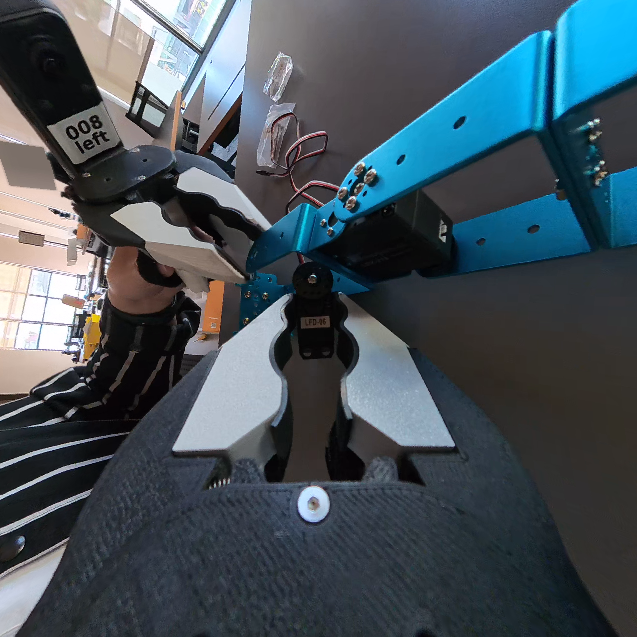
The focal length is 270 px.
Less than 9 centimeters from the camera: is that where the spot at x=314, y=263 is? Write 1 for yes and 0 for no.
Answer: 0
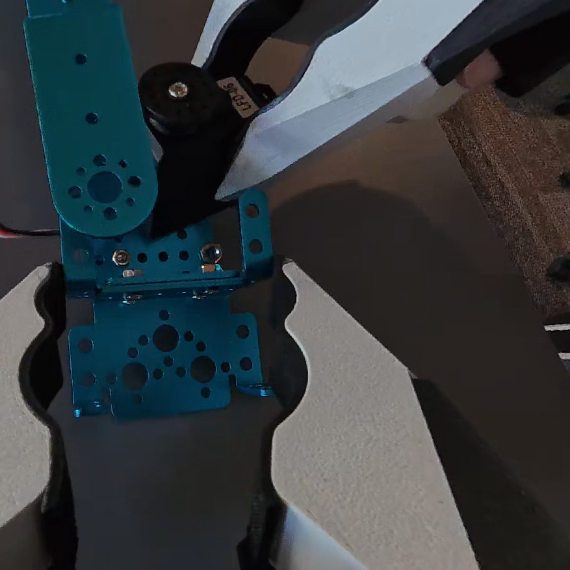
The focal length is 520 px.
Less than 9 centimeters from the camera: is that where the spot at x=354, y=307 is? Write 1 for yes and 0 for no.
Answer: 0
